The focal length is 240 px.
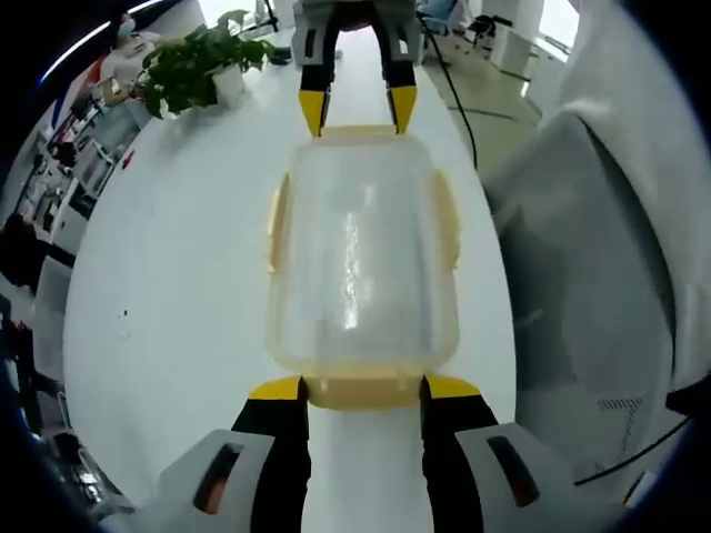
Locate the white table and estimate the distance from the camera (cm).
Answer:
[167, 278], 27.0 cm

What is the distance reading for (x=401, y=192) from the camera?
0.728 feet

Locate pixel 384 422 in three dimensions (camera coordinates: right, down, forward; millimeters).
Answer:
(23, 153, 196)

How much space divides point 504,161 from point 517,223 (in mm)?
88

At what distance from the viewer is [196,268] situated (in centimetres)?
27.1

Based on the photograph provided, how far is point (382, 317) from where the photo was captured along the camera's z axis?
0.17 meters

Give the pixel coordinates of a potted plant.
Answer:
(198, 69)

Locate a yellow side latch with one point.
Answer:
(277, 222)

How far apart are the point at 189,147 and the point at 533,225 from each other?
68.1 cm

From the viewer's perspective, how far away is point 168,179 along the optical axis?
0.36 metres

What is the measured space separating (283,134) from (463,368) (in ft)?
1.45

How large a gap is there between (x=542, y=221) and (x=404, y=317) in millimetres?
207

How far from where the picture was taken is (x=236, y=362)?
22.5 cm

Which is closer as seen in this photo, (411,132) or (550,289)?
(550,289)

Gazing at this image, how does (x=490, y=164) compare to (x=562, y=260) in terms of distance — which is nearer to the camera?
(x=562, y=260)

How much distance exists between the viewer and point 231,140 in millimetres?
371

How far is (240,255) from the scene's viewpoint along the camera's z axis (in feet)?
0.89

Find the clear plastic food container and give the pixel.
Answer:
(361,261)

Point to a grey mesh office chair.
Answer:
(589, 289)

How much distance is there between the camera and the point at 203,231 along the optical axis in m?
0.29

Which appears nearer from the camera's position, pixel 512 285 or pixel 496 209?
pixel 512 285

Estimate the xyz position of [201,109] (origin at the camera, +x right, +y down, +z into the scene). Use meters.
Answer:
(-0.494, -0.489, 0.474)
